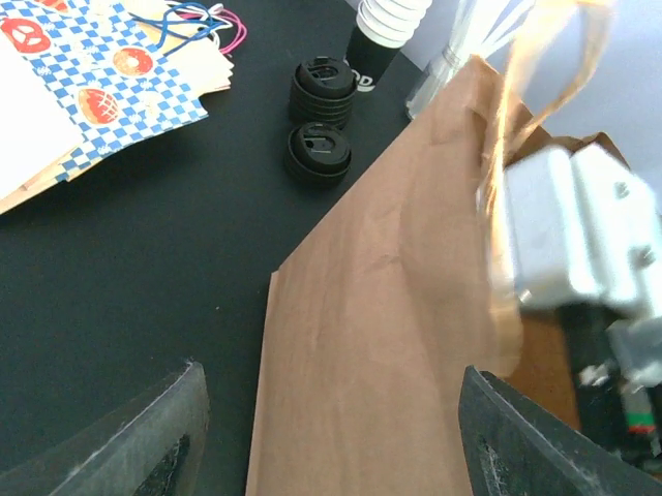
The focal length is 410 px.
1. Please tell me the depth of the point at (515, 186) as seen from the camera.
0.116m.
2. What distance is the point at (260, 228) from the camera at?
0.480m.
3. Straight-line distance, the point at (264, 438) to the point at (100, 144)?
0.333m.
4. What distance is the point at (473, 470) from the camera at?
0.086m.
